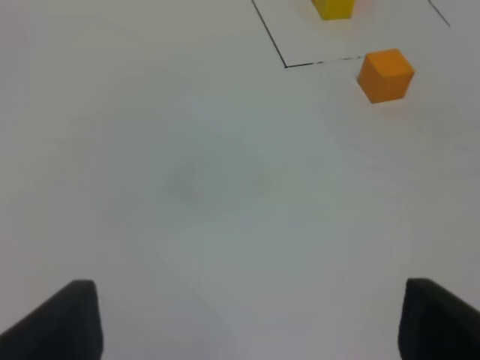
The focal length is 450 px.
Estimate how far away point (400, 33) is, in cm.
58.6
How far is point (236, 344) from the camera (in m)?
0.347
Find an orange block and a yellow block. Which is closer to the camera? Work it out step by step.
Orange block: pixel (387, 73), depth ≈ 48.4 cm
Yellow block: pixel (331, 14), depth ≈ 59.6 cm
Depths: 48.4 < 59.6
Closer to the camera: orange block
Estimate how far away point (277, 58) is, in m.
0.548
